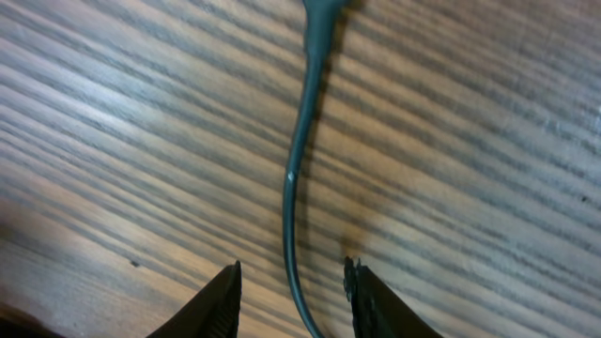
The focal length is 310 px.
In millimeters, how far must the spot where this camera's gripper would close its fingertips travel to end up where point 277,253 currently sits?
16

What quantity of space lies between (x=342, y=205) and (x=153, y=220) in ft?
0.23

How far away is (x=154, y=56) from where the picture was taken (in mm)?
83

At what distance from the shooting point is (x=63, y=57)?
89 mm

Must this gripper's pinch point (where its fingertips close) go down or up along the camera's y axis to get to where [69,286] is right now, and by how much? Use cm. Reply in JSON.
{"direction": "down", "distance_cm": 2.4}

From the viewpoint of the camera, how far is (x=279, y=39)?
0.244 ft

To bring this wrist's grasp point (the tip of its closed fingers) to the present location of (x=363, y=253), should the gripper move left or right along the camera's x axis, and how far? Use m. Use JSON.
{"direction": "right", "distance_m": 0.022}

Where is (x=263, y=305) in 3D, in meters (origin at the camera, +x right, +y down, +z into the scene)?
(-0.014, 0.057, 0.125)

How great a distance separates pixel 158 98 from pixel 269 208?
0.156ft

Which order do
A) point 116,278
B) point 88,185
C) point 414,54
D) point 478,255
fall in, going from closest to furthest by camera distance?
point 414,54, point 478,255, point 88,185, point 116,278

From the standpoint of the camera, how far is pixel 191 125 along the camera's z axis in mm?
91

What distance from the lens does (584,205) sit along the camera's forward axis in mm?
78

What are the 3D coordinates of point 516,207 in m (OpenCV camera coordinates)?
(0.060, 0.011, 0.082)

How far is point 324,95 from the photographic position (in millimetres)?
78

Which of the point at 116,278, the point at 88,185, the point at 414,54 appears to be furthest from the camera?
the point at 116,278

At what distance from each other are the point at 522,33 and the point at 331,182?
56 mm

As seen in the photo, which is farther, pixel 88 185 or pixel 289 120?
pixel 88 185

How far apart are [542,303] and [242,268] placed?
101 millimetres

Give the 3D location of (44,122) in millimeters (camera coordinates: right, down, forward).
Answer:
(-86, -15, 102)

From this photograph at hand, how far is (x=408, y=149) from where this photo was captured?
8.1 cm

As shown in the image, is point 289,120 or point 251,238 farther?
point 251,238

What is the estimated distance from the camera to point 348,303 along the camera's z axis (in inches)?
4.49

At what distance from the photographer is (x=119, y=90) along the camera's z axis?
0.09m

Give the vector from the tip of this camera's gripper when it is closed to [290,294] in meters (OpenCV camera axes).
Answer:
(-0.003, 0.014, 0.024)

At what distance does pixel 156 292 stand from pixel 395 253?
107mm

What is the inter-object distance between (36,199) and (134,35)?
0.09 metres

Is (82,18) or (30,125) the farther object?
(30,125)
